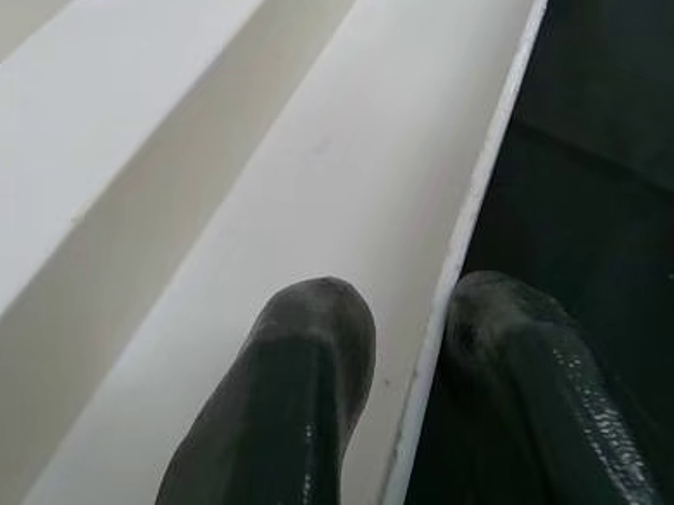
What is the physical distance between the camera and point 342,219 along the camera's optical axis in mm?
167

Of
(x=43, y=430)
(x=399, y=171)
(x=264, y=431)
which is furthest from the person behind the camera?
(x=399, y=171)

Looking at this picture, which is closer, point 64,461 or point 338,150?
point 64,461

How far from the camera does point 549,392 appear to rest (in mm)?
66

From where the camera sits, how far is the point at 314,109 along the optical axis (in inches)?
7.65

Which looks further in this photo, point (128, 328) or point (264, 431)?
point (128, 328)

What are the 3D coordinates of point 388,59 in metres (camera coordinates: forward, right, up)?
(0.209, 0.016, 0.058)

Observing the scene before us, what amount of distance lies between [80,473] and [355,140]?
0.106 metres

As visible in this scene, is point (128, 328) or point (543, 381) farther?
point (128, 328)

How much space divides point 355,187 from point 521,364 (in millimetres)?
110

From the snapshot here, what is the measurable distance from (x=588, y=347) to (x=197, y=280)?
3.83 inches

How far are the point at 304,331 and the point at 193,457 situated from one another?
18 mm

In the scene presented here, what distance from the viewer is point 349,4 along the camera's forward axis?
226mm

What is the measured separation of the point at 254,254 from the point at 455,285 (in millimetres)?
72

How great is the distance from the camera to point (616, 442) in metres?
0.062

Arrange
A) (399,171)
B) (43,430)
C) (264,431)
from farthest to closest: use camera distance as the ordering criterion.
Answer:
(399,171), (43,430), (264,431)

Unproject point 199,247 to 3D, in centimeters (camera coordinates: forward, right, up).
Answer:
(15.9, -3.1, 0.1)

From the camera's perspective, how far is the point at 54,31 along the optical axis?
0.712 feet

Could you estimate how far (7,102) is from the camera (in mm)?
195

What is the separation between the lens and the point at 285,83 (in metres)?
0.194

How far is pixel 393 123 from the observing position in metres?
0.191

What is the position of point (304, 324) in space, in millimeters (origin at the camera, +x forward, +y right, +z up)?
(80, -4, -8)
